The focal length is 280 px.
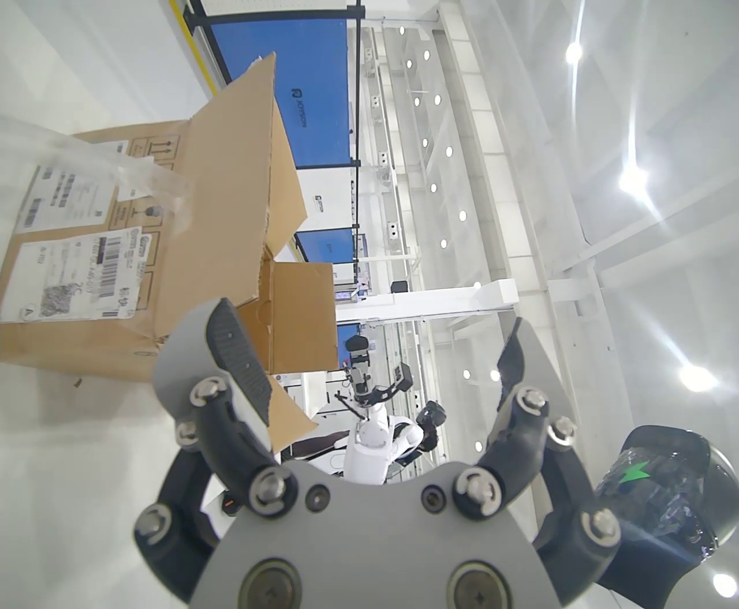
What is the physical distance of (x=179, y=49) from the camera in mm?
1540

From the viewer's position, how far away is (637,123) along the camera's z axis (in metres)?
2.993

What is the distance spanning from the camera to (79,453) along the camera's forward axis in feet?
0.917

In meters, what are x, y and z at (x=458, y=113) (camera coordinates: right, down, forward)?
(1.706, -4.030, 5.676)

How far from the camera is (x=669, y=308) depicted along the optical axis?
311.9cm

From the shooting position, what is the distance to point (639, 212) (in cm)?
323.5

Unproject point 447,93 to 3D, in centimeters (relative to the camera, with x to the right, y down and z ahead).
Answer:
(151.5, -460.7, 585.1)

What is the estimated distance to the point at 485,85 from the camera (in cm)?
517.6

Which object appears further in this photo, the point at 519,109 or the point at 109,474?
the point at 519,109

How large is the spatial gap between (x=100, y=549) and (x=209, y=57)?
2.800 meters

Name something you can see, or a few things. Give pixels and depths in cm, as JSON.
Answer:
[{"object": "box", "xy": [144, 230], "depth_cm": 23.1}]

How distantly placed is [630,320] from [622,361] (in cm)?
60.9

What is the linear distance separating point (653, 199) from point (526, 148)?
2296 millimetres

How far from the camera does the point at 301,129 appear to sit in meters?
2.583

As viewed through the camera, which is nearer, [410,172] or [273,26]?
[273,26]

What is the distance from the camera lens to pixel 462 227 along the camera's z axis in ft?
19.231

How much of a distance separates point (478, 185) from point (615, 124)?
2.447 meters

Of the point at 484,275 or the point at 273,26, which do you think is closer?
the point at 273,26
